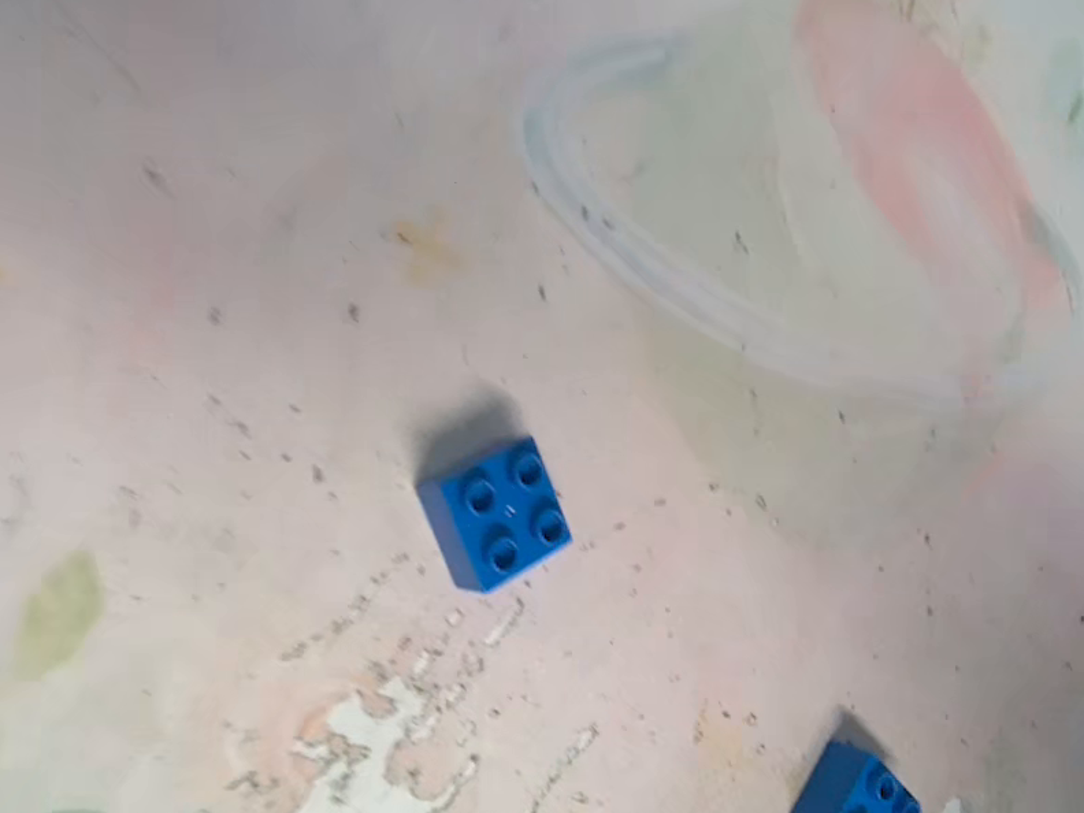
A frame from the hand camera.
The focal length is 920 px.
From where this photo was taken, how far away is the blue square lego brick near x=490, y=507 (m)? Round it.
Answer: It's about 0.25 meters away.
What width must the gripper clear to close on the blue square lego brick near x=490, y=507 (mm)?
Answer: Close to 35 millimeters.
